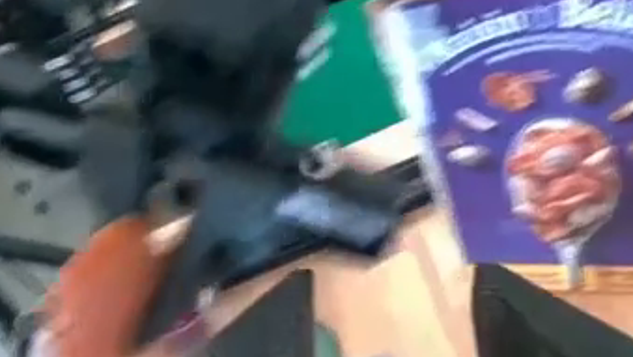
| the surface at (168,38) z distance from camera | 229 millimeters |
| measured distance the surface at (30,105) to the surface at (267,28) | 121 millimeters |
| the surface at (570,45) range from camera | 405 millimeters |
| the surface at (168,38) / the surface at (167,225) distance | 70 millimeters |
